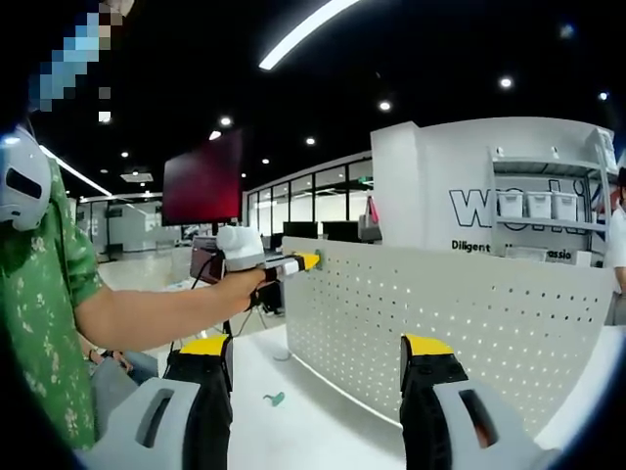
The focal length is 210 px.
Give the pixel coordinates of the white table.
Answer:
(293,431)

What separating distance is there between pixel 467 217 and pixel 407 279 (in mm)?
2461

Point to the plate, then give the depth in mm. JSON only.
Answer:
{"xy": [441, 307], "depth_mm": 242}

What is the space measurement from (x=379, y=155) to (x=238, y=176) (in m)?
2.543

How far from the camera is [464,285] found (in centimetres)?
21.6

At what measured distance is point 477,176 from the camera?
1853 mm

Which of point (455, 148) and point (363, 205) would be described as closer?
point (455, 148)

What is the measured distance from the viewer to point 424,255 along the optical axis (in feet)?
0.862

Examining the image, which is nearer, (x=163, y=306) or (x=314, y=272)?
(x=163, y=306)

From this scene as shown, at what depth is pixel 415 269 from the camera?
0.905ft

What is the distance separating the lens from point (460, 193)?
2069mm

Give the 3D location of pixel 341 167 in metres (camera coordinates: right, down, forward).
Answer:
(0.536, -1.601, 4.225)

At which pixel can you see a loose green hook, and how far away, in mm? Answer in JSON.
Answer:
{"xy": [274, 399], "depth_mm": 363}

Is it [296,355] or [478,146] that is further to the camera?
[478,146]

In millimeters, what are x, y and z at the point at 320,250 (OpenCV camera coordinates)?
(7, 16, 441)

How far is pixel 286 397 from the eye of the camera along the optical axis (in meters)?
0.393

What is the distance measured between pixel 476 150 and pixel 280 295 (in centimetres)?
324.7

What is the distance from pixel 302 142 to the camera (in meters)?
3.972

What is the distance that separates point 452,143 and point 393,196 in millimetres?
1138

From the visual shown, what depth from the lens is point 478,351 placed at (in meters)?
0.188
